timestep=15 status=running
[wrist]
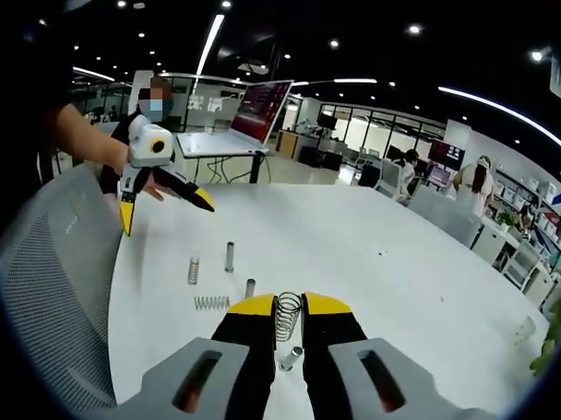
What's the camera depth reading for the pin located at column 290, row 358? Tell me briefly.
I'd say 16.0 centimetres.
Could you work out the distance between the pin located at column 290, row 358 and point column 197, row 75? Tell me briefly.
Close to 640.9 centimetres.
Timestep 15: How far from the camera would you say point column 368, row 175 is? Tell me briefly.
That's 441.1 centimetres.
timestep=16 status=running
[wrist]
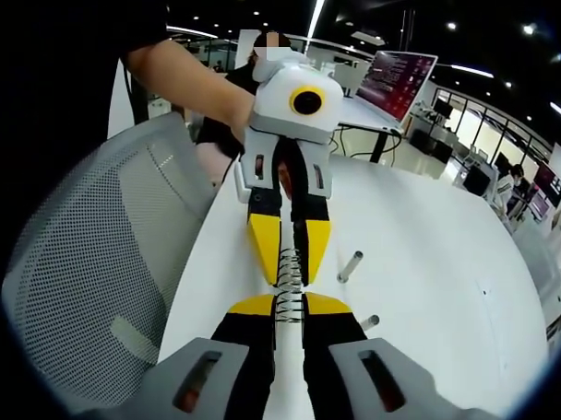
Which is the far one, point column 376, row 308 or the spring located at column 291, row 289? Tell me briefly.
Point column 376, row 308 lies farther out.
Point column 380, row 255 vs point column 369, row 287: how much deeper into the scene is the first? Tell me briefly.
It's 4.8 centimetres deeper.
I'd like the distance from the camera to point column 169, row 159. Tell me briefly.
About 25.7 centimetres.
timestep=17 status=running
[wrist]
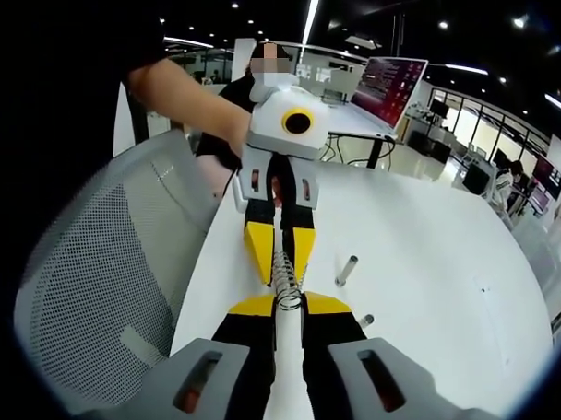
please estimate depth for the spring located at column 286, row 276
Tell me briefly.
Depth: 13.5 centimetres.
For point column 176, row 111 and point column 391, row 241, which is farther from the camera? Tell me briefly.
I think point column 391, row 241.
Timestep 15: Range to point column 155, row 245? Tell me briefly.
About 32.4 centimetres.
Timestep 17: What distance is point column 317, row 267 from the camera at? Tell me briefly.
The camera is 28.8 centimetres from point column 317, row 267.
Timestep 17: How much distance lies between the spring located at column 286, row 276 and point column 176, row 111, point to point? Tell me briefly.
Estimated: 30.3 centimetres.
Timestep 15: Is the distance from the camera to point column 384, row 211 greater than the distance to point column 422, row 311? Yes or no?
yes
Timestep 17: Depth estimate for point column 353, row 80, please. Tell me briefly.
I'd say 444.0 centimetres.
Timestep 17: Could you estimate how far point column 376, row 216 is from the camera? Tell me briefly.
Somewhere near 40.0 centimetres.
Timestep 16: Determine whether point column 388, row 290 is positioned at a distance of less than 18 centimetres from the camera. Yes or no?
no
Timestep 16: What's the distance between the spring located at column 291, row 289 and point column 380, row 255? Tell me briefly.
Best guess: 23.3 centimetres.
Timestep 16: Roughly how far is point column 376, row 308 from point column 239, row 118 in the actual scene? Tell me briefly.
Just about 30.3 centimetres.
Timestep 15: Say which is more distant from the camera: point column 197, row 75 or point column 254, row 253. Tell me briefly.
It would be point column 197, row 75.
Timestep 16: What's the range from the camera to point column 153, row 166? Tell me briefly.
I'd estimate 22.5 centimetres.
